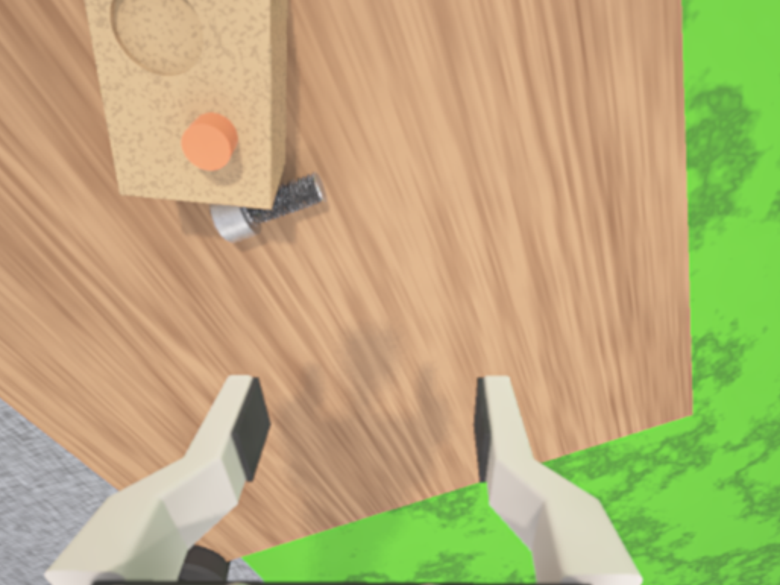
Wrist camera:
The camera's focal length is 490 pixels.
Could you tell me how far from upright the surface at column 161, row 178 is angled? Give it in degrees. 90
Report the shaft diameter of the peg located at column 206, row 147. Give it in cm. 1.6
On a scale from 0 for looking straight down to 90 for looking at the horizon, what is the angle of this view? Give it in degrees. 34
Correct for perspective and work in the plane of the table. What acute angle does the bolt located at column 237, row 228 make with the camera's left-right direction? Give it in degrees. 19
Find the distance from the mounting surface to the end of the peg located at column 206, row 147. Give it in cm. 1.5
